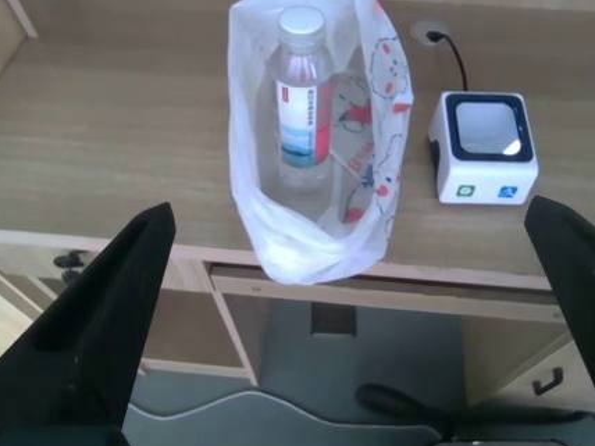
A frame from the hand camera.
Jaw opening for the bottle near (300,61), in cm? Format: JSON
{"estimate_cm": 5.0}
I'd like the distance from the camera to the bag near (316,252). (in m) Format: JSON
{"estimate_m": 0.402}
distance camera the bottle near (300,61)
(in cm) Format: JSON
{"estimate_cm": 37.2}
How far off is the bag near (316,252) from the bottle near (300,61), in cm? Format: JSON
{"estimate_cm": 15.7}
